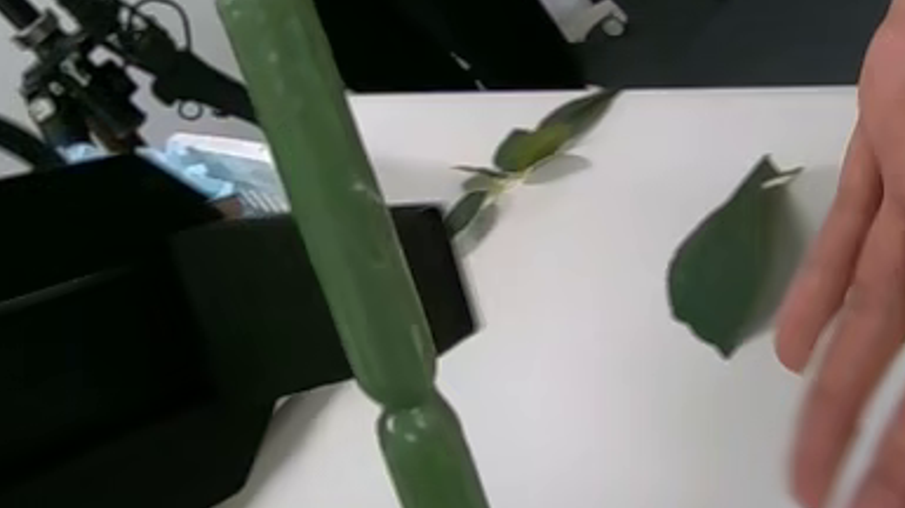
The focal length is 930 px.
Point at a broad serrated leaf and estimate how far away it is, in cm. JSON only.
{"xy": [720, 278], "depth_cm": 44.4}
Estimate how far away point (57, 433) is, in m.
0.14
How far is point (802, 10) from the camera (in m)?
1.94
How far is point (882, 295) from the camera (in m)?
0.23
